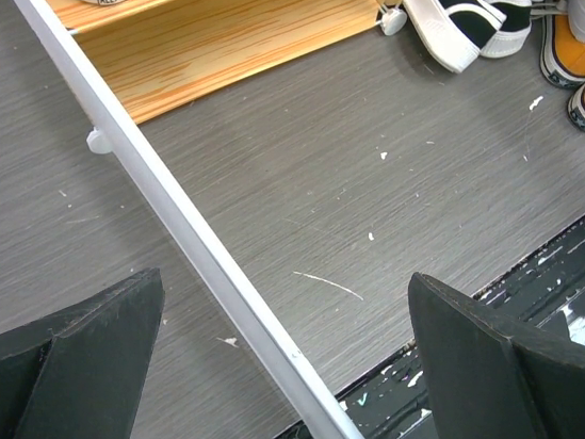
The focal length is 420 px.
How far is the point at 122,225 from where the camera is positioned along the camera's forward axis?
44.6 cm

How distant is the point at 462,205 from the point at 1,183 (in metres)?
0.520

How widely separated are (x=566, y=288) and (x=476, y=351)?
0.459 m

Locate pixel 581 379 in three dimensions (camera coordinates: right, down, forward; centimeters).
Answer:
(4.3, 2.4, 6.2)

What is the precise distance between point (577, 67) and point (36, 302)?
693 millimetres

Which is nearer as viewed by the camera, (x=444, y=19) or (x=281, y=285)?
(x=281, y=285)

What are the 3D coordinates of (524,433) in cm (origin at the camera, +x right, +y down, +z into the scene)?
(4.3, 4.0, 7.6)

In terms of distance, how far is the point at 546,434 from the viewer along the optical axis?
70 mm

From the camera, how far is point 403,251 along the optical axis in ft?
1.524

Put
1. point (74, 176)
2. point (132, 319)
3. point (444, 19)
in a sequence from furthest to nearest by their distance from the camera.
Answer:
point (444, 19) → point (74, 176) → point (132, 319)

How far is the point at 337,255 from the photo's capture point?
0.457 metres

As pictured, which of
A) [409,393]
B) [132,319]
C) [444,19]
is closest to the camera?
[132,319]

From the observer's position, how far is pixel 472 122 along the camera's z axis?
0.537 metres

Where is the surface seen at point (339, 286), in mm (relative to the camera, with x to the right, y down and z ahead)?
(50, 71, 444)

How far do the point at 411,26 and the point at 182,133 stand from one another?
1.155 ft

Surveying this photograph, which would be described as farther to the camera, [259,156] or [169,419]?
[259,156]

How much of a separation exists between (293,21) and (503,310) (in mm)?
436

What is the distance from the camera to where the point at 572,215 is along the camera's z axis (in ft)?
1.647

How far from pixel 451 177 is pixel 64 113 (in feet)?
1.524

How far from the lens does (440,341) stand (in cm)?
11.8

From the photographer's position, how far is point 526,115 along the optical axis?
1.803 ft

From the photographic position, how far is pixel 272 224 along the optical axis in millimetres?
462

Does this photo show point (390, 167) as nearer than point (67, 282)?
No
